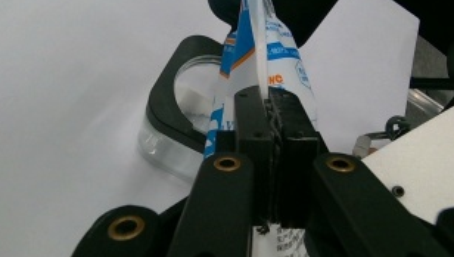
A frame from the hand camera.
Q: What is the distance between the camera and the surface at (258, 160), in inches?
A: 3.3 in
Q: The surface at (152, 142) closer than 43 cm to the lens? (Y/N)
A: Y
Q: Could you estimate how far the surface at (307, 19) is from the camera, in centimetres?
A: 19.9 cm
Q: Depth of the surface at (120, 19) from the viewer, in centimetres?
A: 29.4 cm
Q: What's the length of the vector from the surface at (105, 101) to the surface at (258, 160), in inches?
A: 8.3 in
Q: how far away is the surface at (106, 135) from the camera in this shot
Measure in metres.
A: 0.251 m
